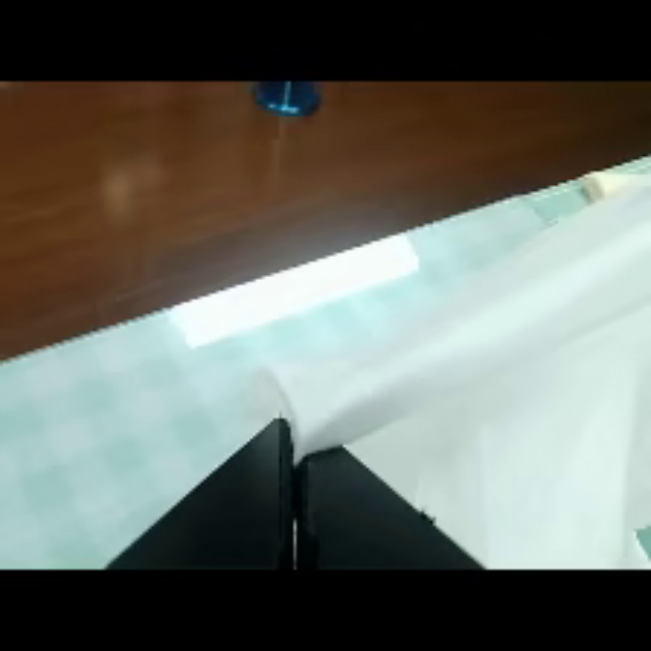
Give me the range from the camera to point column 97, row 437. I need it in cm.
That's 69.3cm.
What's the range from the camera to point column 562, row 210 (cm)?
Point column 562, row 210 sits about 102.1cm away.
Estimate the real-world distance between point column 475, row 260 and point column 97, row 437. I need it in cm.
Looks like 53.7cm.
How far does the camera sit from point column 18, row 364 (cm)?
Around 73.2cm.
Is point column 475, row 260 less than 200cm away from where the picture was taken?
Yes
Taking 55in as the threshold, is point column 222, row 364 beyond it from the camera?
No
